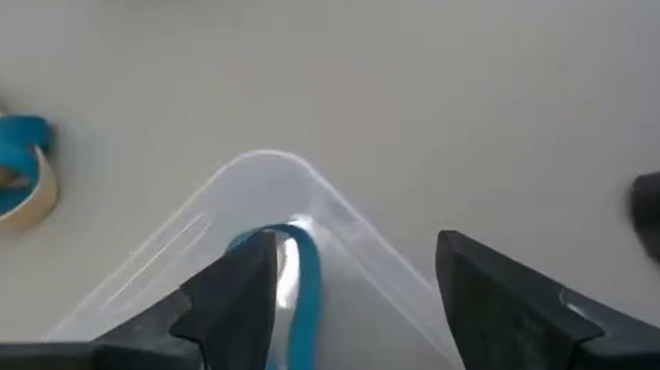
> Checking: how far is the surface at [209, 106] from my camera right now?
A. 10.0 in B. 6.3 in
A
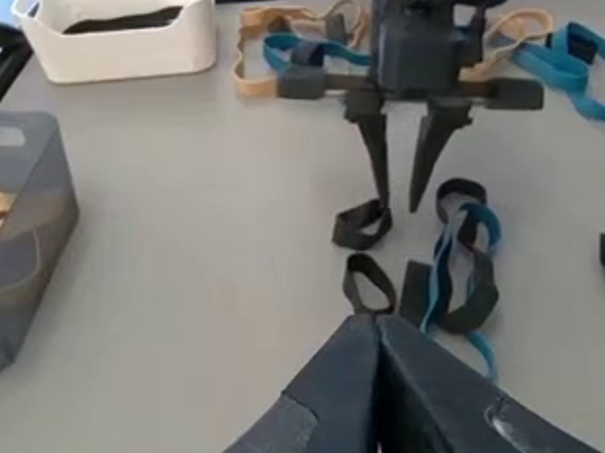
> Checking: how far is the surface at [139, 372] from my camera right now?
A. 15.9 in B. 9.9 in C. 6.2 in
A
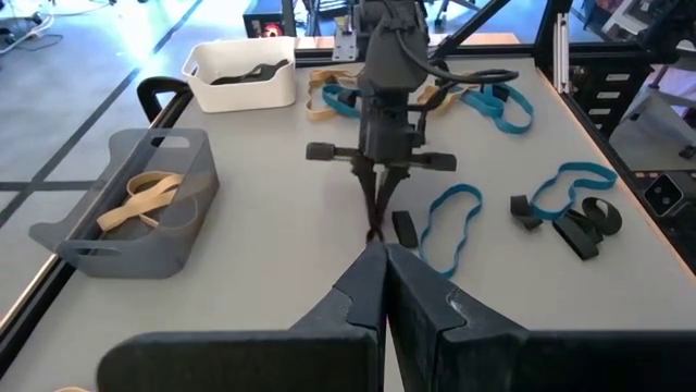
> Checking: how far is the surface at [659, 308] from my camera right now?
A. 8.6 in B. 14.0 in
B
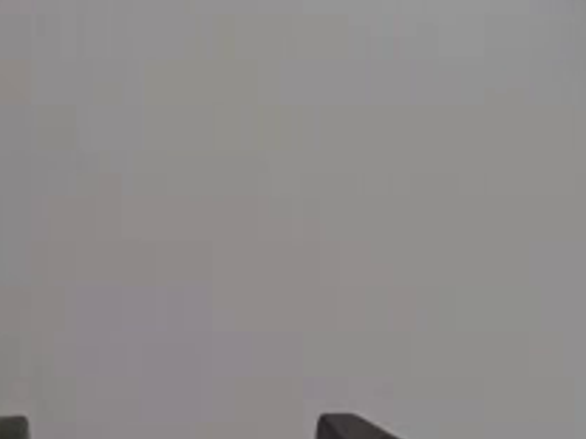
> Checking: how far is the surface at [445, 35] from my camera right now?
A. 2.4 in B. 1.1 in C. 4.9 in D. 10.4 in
D
